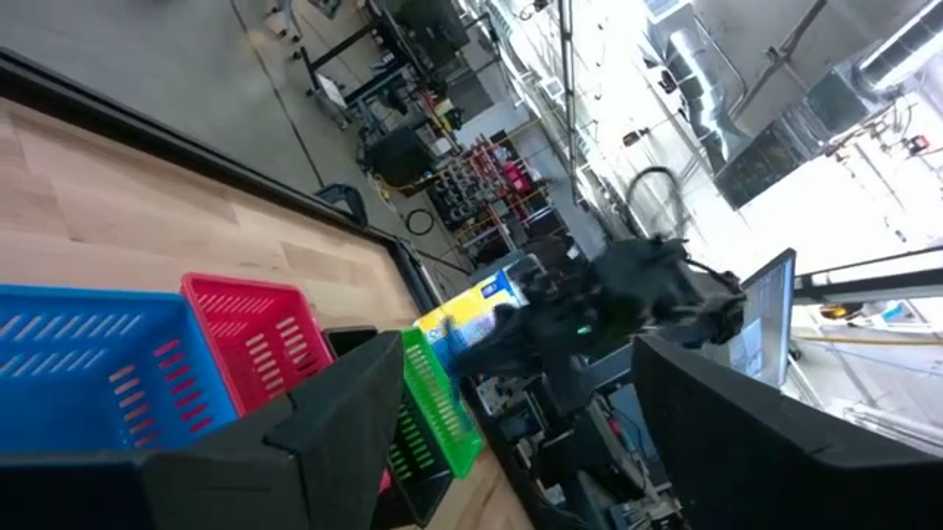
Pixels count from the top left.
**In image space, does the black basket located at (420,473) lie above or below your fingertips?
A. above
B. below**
B.

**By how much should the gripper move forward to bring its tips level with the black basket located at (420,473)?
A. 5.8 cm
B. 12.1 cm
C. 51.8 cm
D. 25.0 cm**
D.

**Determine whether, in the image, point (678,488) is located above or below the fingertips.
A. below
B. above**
A.

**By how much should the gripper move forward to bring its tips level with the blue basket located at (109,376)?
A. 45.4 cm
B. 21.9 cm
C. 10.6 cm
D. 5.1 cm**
C.

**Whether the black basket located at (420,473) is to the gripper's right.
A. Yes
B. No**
B.

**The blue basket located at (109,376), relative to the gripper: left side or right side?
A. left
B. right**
A.

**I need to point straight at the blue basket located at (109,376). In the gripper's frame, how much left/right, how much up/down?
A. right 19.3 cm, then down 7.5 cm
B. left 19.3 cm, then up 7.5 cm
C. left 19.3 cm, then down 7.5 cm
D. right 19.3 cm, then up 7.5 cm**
C.

